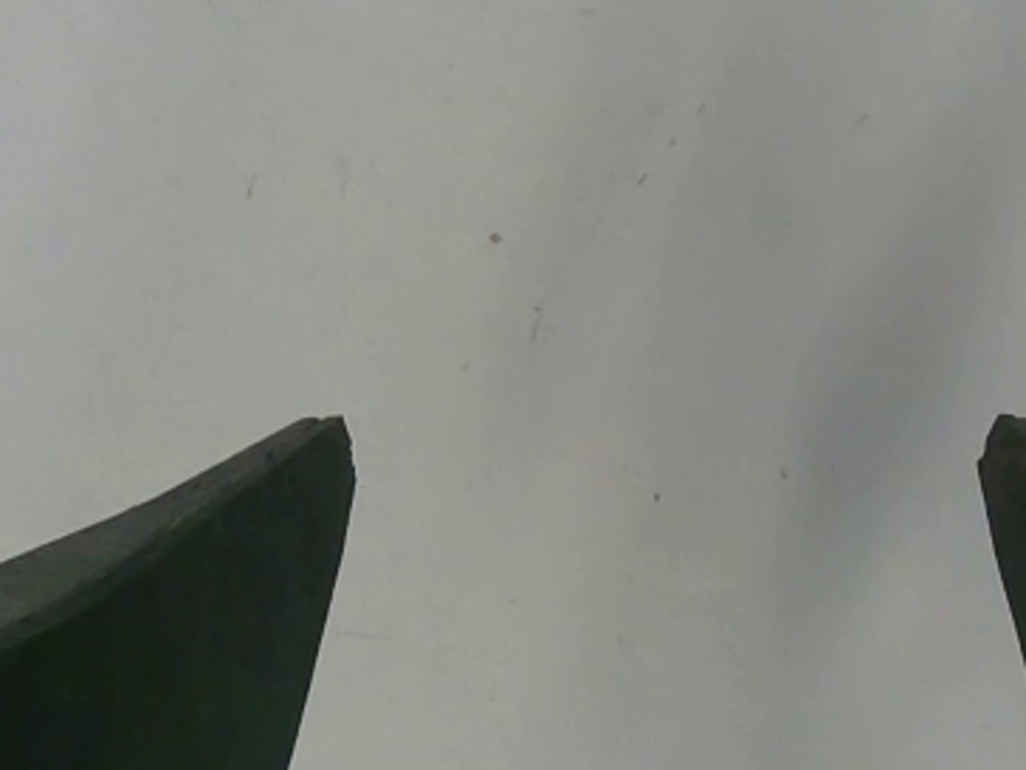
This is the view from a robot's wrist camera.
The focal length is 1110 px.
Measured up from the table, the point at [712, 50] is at 0.0 cm.
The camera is 35.7 cm above the table.
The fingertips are 21.1 cm off the table.
